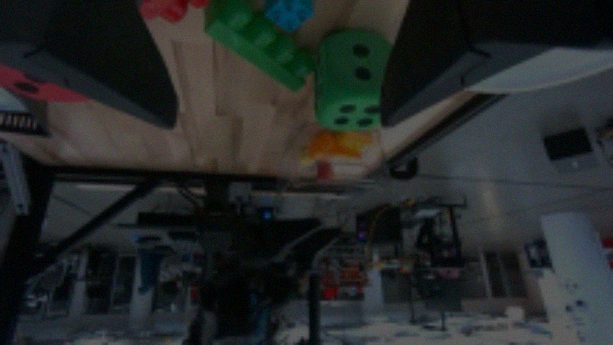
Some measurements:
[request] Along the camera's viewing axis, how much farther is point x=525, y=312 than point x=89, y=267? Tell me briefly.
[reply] Approximately 0.70 m.
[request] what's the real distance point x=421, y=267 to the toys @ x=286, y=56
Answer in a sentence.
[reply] My estimate is 3.96 m.
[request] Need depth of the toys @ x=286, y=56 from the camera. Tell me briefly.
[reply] Close to 0.32 m.
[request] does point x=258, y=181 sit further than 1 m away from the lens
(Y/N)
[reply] N
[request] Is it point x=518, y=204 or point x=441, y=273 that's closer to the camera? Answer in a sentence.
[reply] That would be point x=441, y=273.
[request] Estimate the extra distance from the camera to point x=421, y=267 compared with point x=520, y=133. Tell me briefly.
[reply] Approximately 1.32 m.
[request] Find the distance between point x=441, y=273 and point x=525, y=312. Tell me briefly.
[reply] Looks like 2.79 m.
